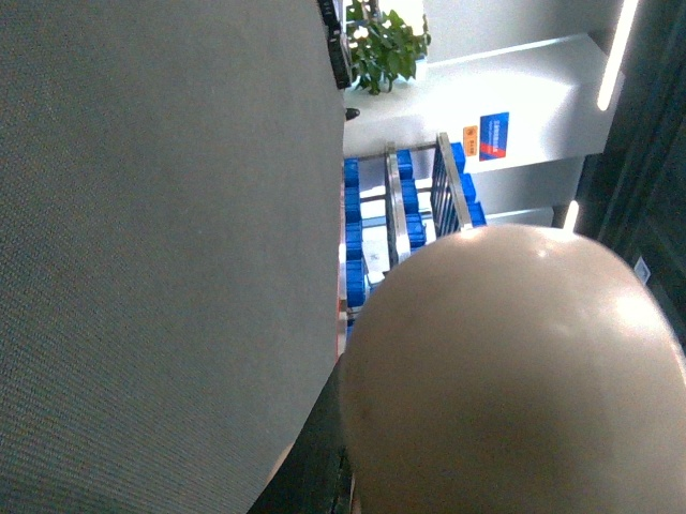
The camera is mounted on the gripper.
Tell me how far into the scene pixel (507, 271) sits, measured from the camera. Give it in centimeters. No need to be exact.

approx. 7 cm

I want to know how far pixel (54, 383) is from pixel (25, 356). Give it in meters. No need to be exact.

approx. 0.02 m

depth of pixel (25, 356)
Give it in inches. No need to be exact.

approx. 7 in

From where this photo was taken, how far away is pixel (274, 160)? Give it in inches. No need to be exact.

approx. 22 in

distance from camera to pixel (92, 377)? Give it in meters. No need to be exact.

approx. 0.20 m

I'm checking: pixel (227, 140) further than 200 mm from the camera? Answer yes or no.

yes

